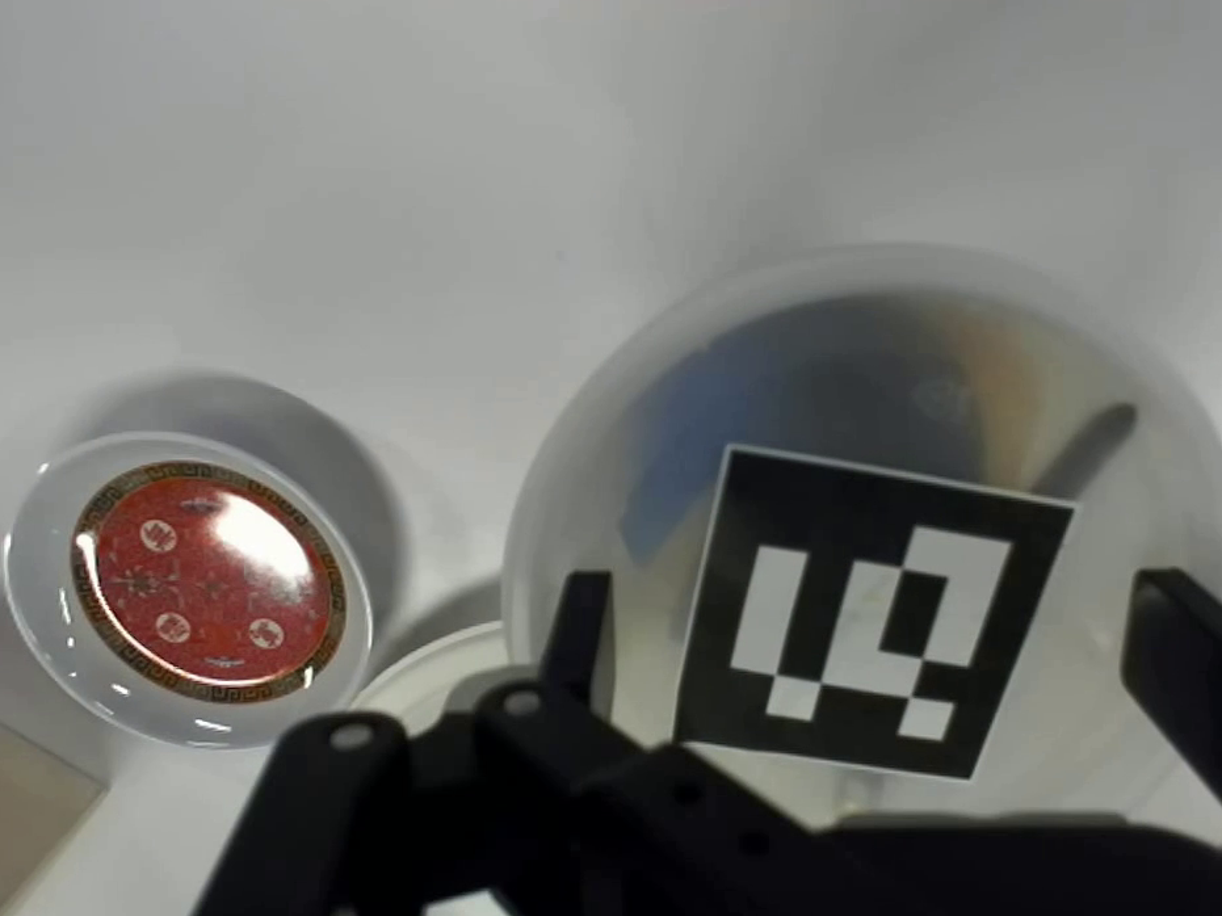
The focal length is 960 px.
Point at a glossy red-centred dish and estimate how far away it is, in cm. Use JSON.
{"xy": [204, 561], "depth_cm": 23.6}
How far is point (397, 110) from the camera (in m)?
0.202
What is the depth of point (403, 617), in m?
0.249
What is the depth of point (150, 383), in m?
0.225
